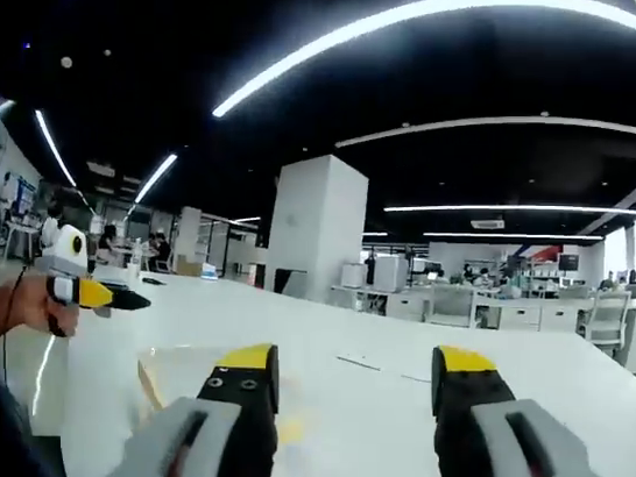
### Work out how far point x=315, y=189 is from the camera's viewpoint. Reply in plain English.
3.57 meters.

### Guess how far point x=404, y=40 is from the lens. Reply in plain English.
It's about 1.53 meters away.

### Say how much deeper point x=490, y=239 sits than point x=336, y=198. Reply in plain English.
0.86 meters behind.

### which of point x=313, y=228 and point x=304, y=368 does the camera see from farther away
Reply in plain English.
My answer is point x=313, y=228.

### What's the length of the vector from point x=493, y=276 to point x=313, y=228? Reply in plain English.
About 3.99 meters.

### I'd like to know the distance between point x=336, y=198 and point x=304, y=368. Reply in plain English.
Approximately 3.23 meters.

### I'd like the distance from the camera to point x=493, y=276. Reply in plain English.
4.26 meters from the camera.

